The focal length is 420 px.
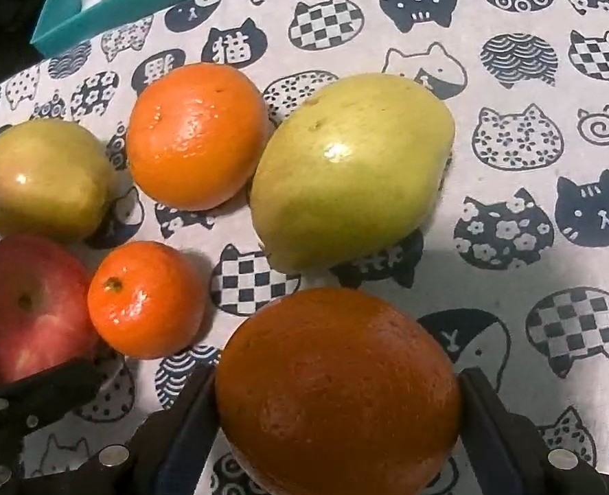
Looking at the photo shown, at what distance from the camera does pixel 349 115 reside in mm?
123

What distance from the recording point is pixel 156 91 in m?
0.162

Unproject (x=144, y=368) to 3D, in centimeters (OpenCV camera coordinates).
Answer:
(-7.2, 5.3, 17.4)

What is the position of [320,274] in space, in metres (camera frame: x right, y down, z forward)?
(0.007, 0.011, 0.170)

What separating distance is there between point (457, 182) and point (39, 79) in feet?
0.975

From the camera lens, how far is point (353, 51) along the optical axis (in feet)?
0.662

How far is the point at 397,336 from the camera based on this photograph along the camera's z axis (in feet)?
0.319

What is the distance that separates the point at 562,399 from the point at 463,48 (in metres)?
0.169

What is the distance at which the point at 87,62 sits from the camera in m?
0.247

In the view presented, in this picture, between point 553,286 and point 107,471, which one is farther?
point 553,286

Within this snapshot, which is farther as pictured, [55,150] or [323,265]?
[55,150]

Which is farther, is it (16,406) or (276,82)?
(276,82)

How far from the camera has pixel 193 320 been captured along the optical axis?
156 millimetres

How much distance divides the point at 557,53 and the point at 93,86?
278 millimetres

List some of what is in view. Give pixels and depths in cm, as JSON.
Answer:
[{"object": "orange", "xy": [338, 399], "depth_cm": 8.7}, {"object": "tablecloth", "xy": [596, 152], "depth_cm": 15.2}]

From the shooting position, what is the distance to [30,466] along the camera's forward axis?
164mm

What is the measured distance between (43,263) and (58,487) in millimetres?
112

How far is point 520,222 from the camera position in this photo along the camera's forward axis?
0.155 metres
